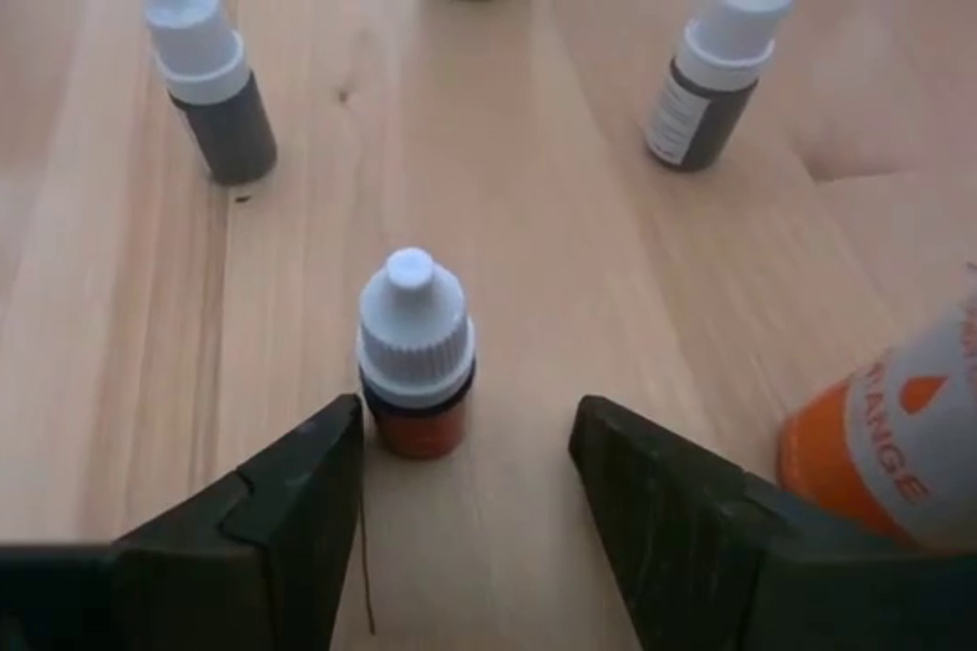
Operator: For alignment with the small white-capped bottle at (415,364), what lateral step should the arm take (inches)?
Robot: 0.5 in left, approximately.
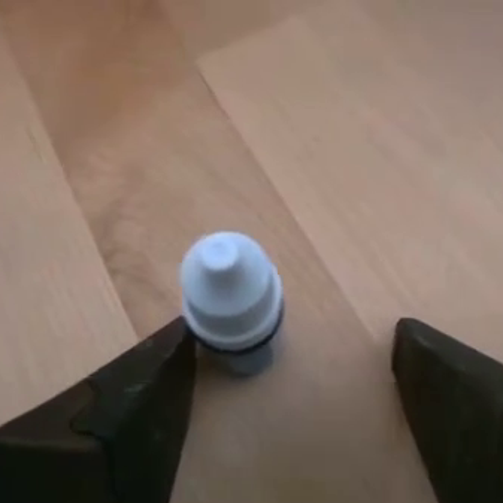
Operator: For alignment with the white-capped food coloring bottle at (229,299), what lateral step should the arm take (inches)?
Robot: 0.6 in left, approximately.
